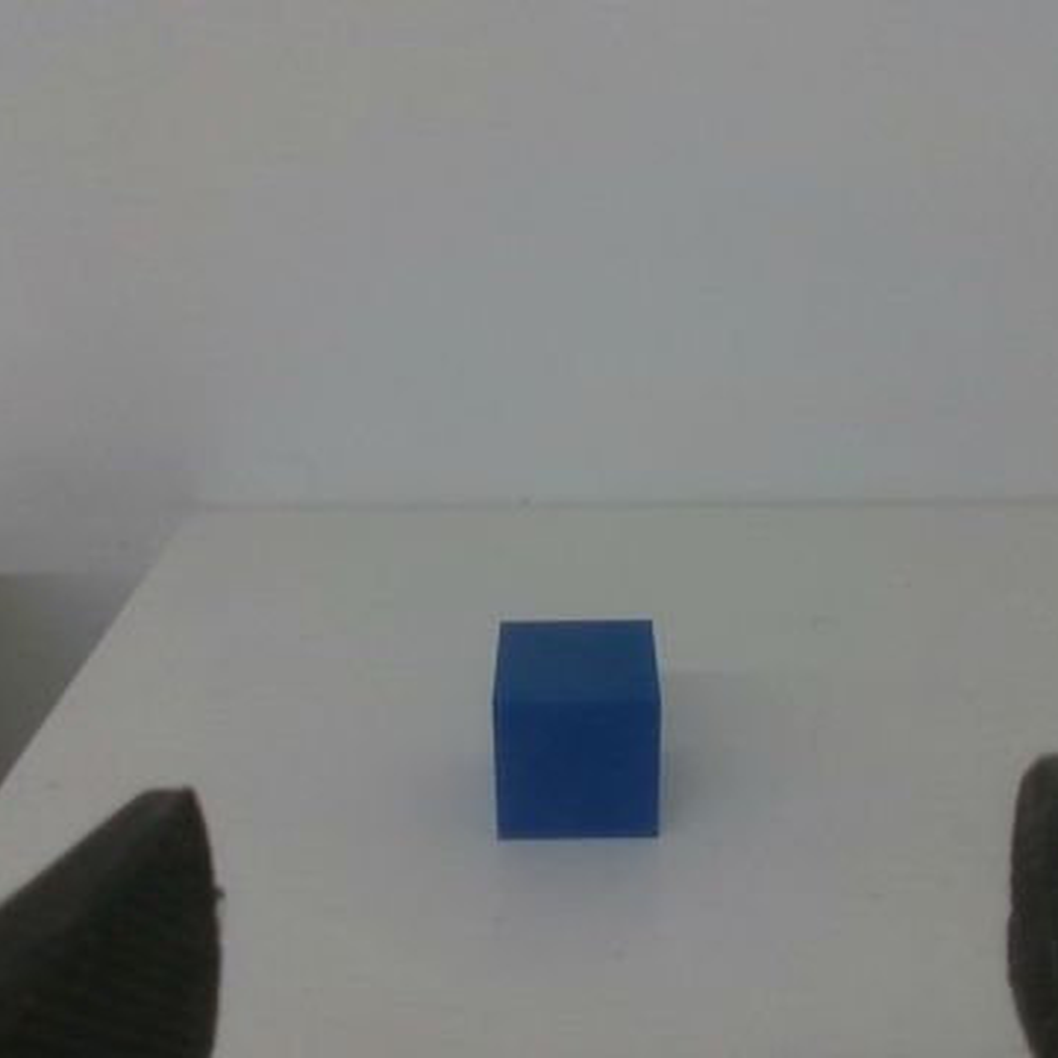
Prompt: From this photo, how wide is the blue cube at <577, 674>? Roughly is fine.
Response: 5 centimeters.

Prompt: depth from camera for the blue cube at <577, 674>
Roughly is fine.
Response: 41 centimeters.

